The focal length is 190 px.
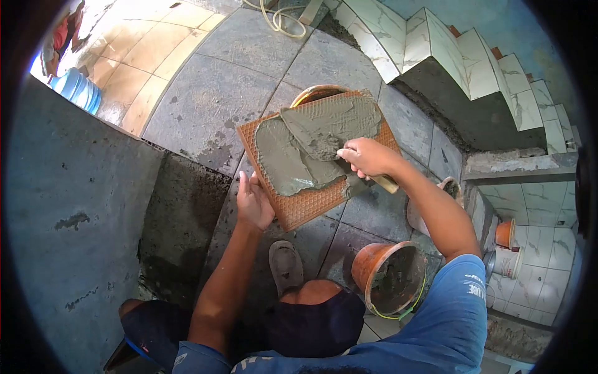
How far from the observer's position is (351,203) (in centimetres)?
69.3

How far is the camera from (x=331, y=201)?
43.9 cm

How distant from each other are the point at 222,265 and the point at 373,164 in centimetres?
33.6

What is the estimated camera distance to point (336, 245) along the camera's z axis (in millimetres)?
679

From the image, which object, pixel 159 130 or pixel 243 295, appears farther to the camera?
pixel 159 130

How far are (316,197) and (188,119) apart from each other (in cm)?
51.3

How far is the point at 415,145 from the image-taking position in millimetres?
798

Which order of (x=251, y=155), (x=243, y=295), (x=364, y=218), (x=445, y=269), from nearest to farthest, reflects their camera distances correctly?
(x=445, y=269) < (x=243, y=295) < (x=251, y=155) < (x=364, y=218)

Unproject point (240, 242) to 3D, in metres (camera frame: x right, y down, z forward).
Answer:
(-0.113, 0.099, 0.350)

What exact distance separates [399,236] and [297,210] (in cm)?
58.8

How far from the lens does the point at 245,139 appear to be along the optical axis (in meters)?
0.401

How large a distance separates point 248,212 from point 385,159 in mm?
272

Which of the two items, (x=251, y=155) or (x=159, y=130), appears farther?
(x=159, y=130)

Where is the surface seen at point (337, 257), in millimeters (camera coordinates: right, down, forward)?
(145, 250, 679)

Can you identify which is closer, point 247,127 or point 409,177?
point 409,177

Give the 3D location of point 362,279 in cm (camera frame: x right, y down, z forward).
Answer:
(21.5, 30.0, 57.1)

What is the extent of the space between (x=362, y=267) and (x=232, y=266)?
45.6cm

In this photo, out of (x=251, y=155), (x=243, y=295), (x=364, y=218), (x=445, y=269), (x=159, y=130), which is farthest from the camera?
(x=364, y=218)

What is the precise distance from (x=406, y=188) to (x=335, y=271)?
1.600 feet

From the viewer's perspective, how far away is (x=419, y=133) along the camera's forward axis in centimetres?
80.9

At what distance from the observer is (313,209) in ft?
1.407

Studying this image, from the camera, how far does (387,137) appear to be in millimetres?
491

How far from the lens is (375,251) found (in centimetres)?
60.2
